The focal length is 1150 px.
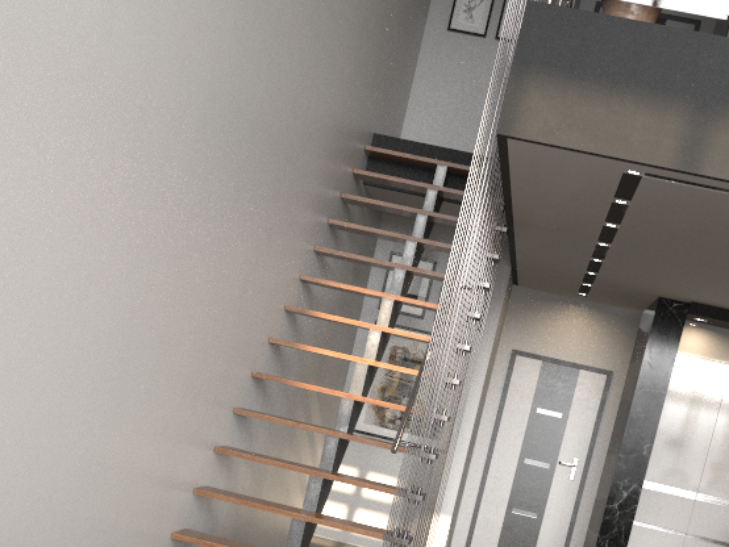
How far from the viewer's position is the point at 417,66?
10406 millimetres

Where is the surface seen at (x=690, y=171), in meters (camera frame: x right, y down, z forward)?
(1.47, -0.44, 5.40)

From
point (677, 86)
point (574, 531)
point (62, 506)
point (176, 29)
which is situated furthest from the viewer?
point (574, 531)

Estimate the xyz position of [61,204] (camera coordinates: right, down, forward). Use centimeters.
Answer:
(-99, -22, 389)

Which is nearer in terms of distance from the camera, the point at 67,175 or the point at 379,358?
the point at 67,175

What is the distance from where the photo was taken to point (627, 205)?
6.47 meters

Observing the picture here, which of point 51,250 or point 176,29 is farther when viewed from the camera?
point 176,29

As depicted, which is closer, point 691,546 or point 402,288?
point 402,288

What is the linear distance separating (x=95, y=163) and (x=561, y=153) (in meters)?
2.39

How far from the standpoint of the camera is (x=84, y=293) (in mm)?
4195

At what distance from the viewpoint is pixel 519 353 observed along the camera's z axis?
439 inches

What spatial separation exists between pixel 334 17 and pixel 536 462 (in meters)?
5.33

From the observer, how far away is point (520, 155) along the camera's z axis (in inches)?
231

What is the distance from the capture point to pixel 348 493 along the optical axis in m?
10.0

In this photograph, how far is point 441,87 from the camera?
1035cm

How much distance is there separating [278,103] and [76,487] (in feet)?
8.52

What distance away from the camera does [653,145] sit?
5443mm

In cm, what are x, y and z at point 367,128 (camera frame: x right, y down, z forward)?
(2, -102, 882)

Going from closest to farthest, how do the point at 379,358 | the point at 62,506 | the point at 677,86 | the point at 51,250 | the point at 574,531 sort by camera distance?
the point at 51,250
the point at 62,506
the point at 677,86
the point at 379,358
the point at 574,531

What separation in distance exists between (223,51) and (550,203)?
7.82 ft

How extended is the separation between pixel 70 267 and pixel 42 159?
0.46m

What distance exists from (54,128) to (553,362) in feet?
26.0

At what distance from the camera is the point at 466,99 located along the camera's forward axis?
10.3m
